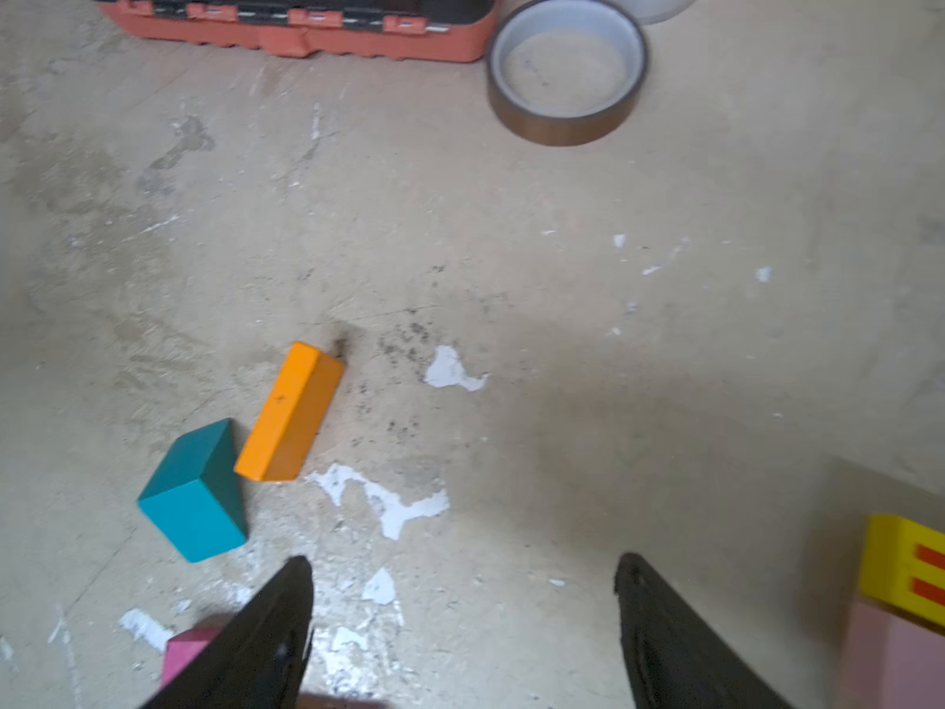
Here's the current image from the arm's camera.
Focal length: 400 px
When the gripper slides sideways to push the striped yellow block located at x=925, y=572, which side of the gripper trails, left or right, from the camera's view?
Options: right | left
left
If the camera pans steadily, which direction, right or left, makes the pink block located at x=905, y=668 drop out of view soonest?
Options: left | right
left
